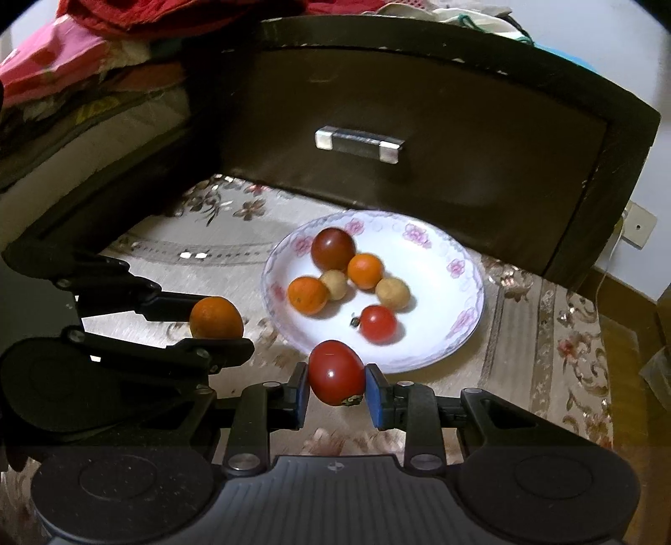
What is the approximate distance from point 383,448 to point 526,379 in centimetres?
12.8

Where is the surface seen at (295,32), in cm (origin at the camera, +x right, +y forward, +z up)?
(-4.3, 22.4, 26.2)

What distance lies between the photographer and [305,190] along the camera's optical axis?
36.9cm

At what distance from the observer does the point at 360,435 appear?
188 millimetres

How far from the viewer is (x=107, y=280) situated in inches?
5.07

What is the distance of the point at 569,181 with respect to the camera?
0.677ft

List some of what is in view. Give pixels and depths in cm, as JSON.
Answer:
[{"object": "small red tomato", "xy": [378, 323], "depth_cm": 21.8}, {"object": "dark tomato", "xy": [334, 248], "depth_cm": 25.8}, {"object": "plate", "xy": [440, 268], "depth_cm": 27.3}]

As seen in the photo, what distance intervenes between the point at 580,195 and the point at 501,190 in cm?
7.9

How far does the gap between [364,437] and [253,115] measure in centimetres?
36.0

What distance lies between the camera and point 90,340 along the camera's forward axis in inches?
3.30

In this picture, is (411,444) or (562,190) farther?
(562,190)

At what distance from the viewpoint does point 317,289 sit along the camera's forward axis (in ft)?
0.763

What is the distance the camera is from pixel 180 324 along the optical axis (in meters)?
0.246

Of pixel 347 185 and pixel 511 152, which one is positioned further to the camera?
pixel 347 185

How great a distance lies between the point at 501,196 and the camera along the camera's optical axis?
254 mm

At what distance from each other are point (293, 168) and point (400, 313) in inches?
8.84

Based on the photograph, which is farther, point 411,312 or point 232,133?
point 232,133

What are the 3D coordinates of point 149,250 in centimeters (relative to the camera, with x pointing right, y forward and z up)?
(-22.0, 31.0, 5.1)
